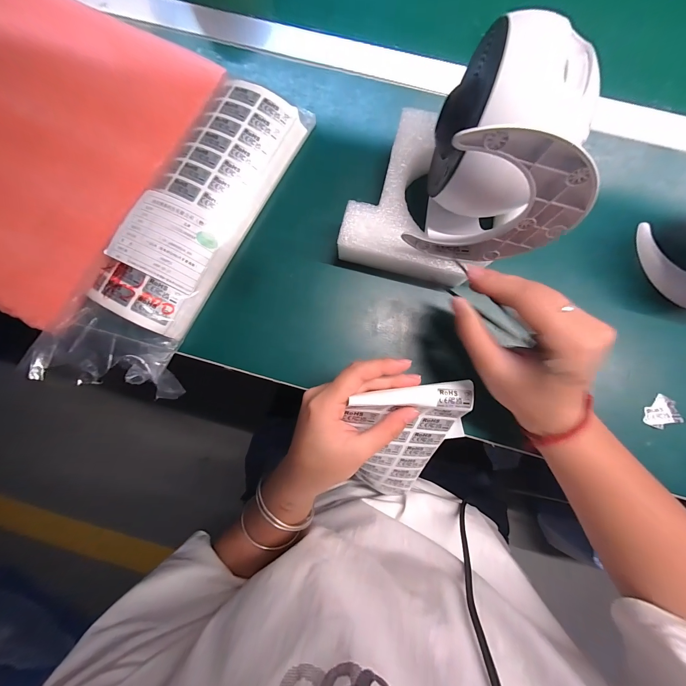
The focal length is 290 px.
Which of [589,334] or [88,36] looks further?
[88,36]

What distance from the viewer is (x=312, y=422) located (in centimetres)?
21.8

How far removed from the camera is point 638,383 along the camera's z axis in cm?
28.0

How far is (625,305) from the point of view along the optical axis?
0.951 ft

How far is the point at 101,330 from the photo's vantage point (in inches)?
10.35

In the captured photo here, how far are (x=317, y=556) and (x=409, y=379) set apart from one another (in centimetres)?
16.4

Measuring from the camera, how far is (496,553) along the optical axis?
28.9 cm

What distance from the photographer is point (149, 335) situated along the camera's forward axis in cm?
26.8

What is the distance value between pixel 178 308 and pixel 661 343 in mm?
465

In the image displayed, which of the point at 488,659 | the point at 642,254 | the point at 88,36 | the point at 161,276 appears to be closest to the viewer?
the point at 488,659

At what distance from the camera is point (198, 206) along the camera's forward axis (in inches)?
10.79

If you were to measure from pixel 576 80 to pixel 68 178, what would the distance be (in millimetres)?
452

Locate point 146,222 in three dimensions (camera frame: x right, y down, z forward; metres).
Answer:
(-0.183, -0.112, 0.271)

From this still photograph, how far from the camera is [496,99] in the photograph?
17.1 cm

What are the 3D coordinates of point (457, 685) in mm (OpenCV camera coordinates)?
(62, 186, 158)

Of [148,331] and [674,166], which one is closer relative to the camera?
[148,331]

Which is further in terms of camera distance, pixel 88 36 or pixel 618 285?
pixel 88 36

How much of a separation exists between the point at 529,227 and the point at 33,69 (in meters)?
0.54

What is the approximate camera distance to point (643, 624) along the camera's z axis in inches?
7.57

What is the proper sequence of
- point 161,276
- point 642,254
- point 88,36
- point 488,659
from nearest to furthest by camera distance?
1. point 488,659
2. point 161,276
3. point 642,254
4. point 88,36

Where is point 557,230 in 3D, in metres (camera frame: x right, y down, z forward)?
(0.150, -0.079, 0.203)

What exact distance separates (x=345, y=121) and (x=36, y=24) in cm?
38.0

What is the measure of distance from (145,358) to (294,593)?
22.9cm
